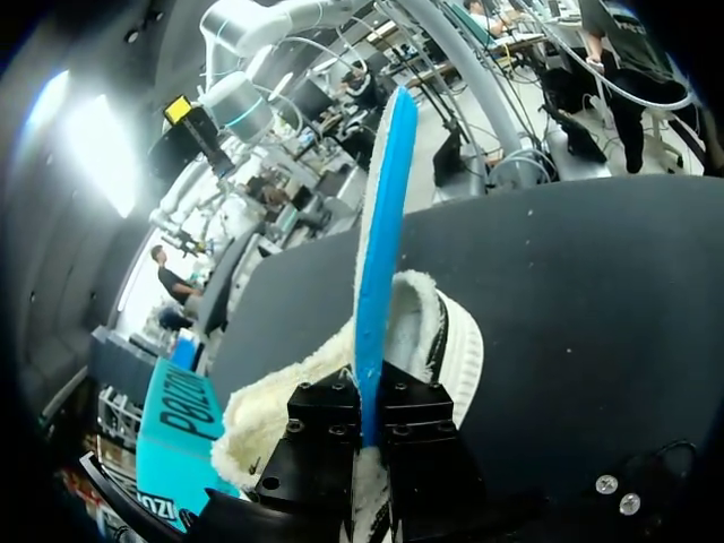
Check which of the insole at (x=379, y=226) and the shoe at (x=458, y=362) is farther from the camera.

the shoe

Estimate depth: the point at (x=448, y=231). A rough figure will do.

about 21 cm

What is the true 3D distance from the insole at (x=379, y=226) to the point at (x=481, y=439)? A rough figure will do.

about 13 cm

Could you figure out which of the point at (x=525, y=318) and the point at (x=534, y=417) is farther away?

the point at (x=525, y=318)

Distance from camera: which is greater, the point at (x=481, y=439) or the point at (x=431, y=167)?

the point at (x=431, y=167)

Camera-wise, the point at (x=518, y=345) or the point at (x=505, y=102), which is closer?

the point at (x=518, y=345)

